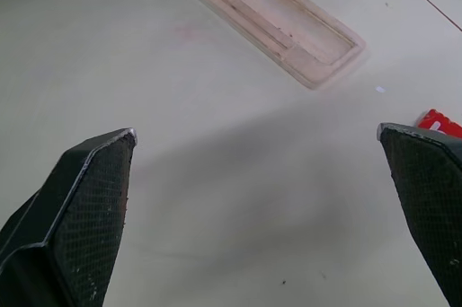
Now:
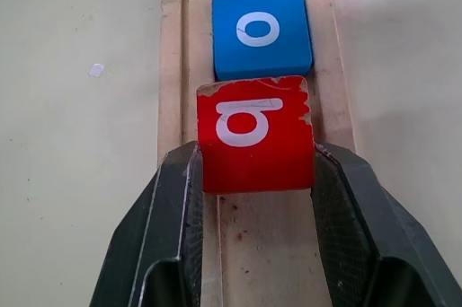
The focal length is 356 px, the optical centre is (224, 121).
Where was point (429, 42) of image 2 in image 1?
[230, 59]
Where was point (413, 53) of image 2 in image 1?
[223, 64]
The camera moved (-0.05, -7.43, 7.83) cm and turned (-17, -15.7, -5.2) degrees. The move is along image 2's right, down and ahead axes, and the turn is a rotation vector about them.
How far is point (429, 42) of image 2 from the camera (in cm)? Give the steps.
In image 1: (230, 59)
Lens distortion: small
Corrected for the turn = (230, 59) rotated by (17, 15.7, 5.2) degrees = (349, -60)
Shift in y = -60 − 42 = -102 px
Pixels from centre = -60 − 121 = -181 px
Depth = (focal length × move down − pixels from centre × move ahead) ÷ shift = (356 × (-7.43) − (-181) × 7.83) ÷ (-102) = (-2645.08 − (-1417.23)) ÷ (-102) = -1227.85 ÷ (-102) = 12.0 cm
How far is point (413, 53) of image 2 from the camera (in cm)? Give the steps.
In image 1: (223, 64)
Lens distortion: small
Corrected for the turn = (223, 64) rotated by (17, 15.7, 5.2) degrees = (340, -54)
Shift in y = -54 − 53 = -107 px
Pixels from centre = -54 − 121 = -175 px
Depth = (focal length × move down − pixels from centre × move ahead) ÷ shift = (356 × (-7.43) − (-175) × 7.83) ÷ (-107) = (-2645.08 − (-1370.25)) ÷ (-107) = -1274.83 ÷ (-107) = 11.9 cm
